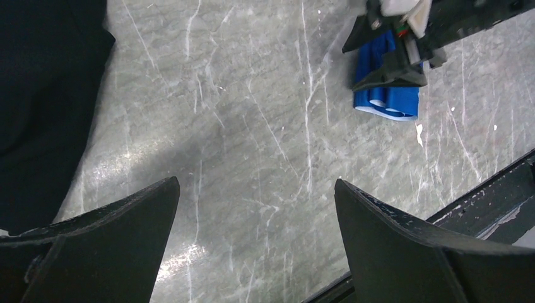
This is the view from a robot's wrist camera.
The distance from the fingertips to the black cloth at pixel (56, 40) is 21.4 centimeters.
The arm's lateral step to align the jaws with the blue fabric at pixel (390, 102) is 15.4 centimeters right.
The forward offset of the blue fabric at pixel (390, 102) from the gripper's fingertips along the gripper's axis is 17.5 centimeters.
